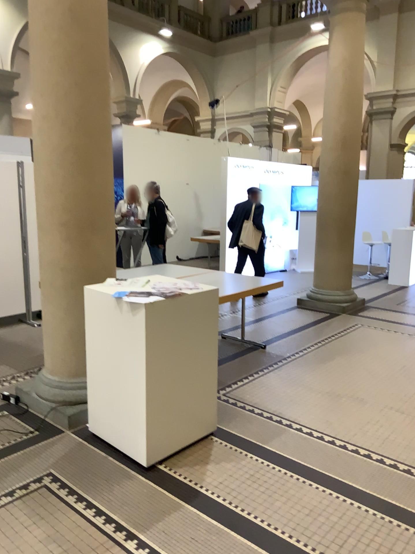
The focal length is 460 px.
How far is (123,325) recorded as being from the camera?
263cm

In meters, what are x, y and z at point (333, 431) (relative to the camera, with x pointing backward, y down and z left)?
(-3.12, 1.04, -0.85)

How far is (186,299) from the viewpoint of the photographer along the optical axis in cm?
273

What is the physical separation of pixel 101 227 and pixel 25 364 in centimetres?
169

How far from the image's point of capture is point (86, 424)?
3130 mm

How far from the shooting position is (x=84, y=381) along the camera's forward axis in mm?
3333

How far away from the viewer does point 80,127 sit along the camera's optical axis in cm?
302

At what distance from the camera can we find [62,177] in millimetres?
3058

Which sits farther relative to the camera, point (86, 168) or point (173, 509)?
point (86, 168)

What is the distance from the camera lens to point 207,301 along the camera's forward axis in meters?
2.89

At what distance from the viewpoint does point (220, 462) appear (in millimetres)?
2765

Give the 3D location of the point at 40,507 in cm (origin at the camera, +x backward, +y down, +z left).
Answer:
(-234, 116, 84)

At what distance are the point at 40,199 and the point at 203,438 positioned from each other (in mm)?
1933

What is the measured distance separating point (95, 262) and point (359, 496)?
2.19 meters

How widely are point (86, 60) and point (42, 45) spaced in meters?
0.28

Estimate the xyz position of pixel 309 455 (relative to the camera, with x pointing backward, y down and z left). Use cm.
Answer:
(-284, 109, -63)

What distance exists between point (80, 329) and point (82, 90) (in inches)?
63.4

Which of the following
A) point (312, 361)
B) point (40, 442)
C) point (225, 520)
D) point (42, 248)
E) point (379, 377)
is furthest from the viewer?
point (312, 361)

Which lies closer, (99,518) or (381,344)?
(99,518)

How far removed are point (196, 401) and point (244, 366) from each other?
4.64 feet

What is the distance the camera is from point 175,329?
2.69 meters

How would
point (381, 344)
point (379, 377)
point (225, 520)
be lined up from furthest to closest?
point (381, 344), point (379, 377), point (225, 520)
